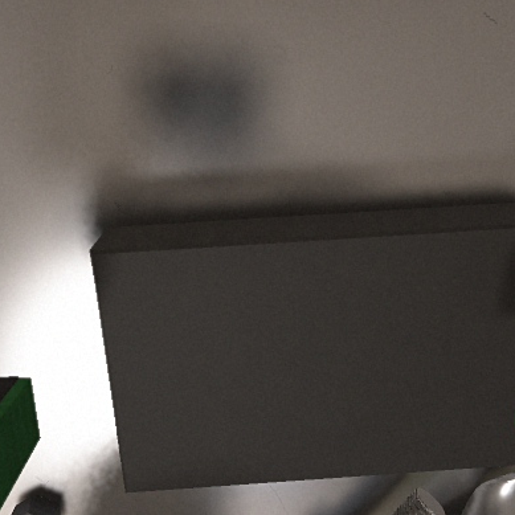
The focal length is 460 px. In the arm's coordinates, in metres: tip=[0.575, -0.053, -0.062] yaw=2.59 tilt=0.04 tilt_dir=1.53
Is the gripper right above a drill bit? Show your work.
Drill bit: pixel (514, 486)
Where the gripper would land: (264, 348)
Gap right in the picture ≈ 0.075 m
Gap up in the picture ≈ -0.056 m
Picture right, in the arm's axes = (cos(yaw), sin(yaw)) = (cos(2.59), sin(2.59)) = (-0.852, 0.524)
Picture up, in the arm's axes = (-sin(yaw), cos(yaw)) = (-0.524, -0.852)
Move = gap right * picture right + gap up * picture up = 0.075 * (-0.852, 0.524) + (-0.056) * (-0.524, -0.852) = (-0.035, 0.087) m
Target = tip + move = (0.575, -0.053) + (-0.035, 0.087) = (0.540, 0.034) m
Distance to move = sqrt((-0.035)^2 + 0.087^2) = 0.094 m
Lined up (within 0.02 m)? 0.094 >= 0.02, so no
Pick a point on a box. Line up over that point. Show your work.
Box: pixel (338, 339)
Where the gripper would land: (264, 348)
Gap right in the picture ≈ 0.016 m
Gap up in the picture ≈ 0.001 m
Picture right, in the arm's axes = (cos(yaw), sin(yaw)) = (cos(2.59), sin(2.59)) = (-0.852, 0.524)
Picture up, in the arm's axes = (-sin(yaw), cos(yaw)) = (-0.524, -0.852)
Move = gap right * picture right + gap up * picture up = 0.016 * (-0.852, 0.524) + 0.001 * (-0.524, -0.852) = (-0.014, 0.008) m
Target = tip + move = (0.575, -0.053) + (-0.014, 0.008) = (0.561, -0.045) m
Distance to move = sqrt((-0.014)^2 + 0.008^2) = 0.016 m
Already lined up (within 0.02 m)? 0.016 < 0.02, so yes
